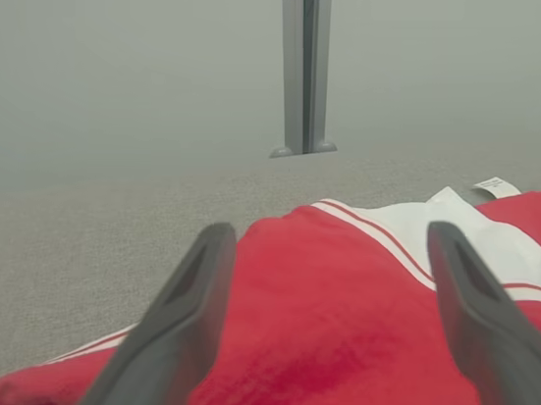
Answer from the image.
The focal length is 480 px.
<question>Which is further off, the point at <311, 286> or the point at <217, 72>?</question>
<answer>the point at <217, 72></answer>
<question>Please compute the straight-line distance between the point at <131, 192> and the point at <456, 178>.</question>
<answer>27.2 cm</answer>
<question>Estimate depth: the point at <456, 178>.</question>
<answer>40.0 cm</answer>
